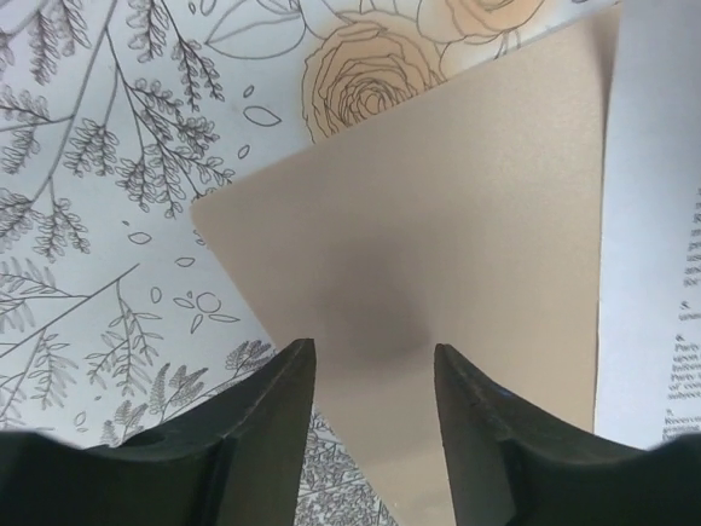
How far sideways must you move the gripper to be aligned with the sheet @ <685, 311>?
Right 10.0 cm
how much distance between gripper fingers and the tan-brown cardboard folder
4.5 cm
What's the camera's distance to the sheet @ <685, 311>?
15.0 cm
